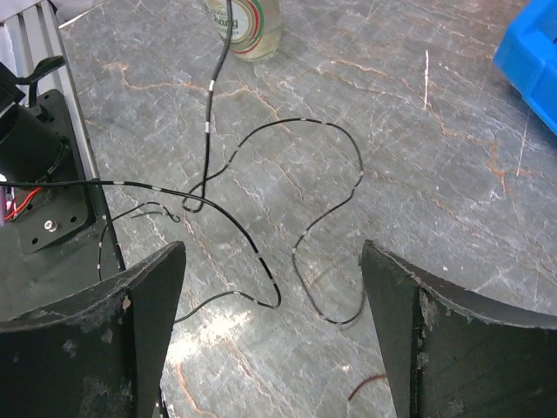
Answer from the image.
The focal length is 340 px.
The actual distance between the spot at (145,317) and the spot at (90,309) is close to 1.1 in.
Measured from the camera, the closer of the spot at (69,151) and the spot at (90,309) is the spot at (90,309).
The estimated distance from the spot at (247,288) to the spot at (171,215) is 3.9 in.
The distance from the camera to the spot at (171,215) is 11.8 in.
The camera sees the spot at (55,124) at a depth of 14.4 in.
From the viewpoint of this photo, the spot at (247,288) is 10.2 in away.
